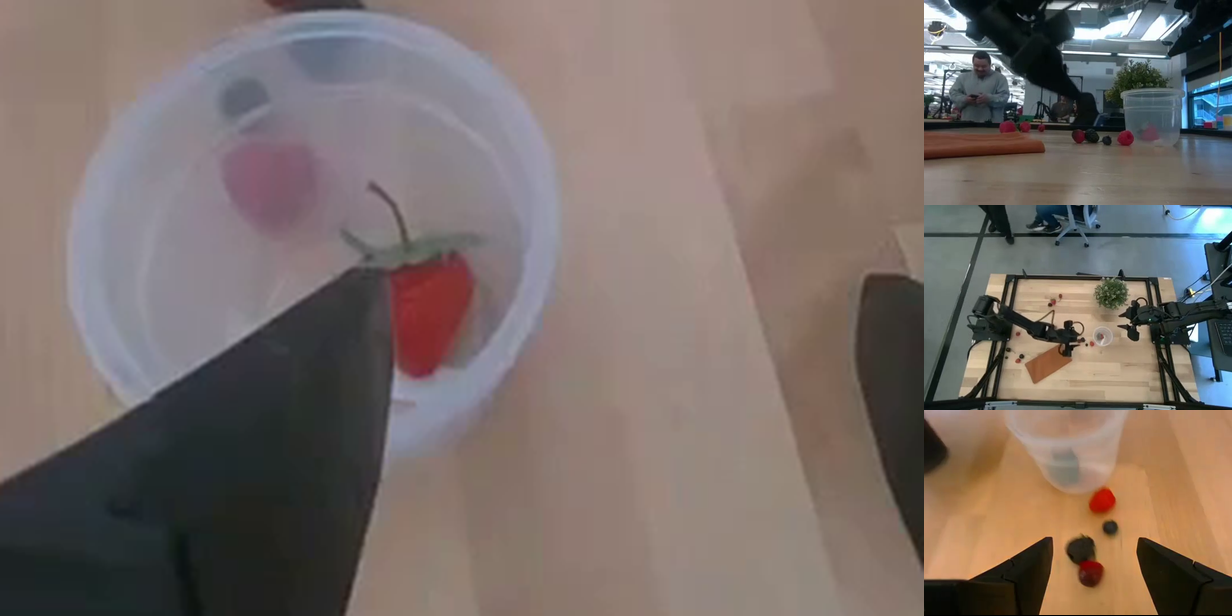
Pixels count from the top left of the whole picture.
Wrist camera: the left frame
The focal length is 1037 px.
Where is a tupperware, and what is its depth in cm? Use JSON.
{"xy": [309, 230], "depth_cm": 30.4}
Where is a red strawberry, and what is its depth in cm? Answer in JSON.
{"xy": [427, 300], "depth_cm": 28.1}
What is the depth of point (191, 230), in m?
0.264
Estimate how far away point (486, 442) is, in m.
0.283
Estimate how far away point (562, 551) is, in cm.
27.0
